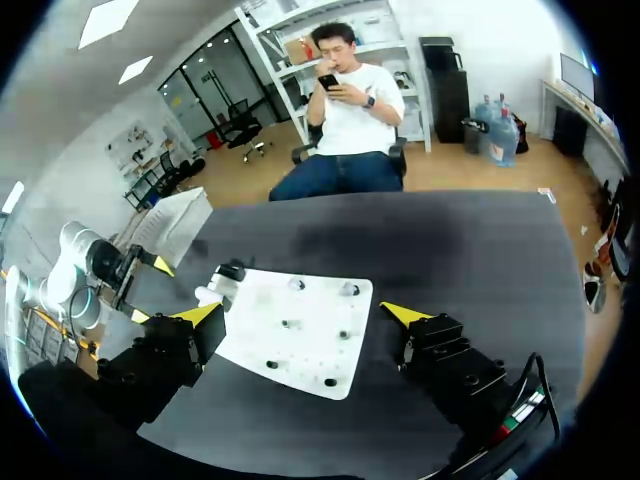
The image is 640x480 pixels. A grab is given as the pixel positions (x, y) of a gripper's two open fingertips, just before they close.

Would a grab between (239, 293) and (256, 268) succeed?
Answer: No

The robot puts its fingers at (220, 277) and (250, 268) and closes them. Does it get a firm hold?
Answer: Yes

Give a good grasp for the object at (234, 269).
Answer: [[229, 284], [239, 264]]

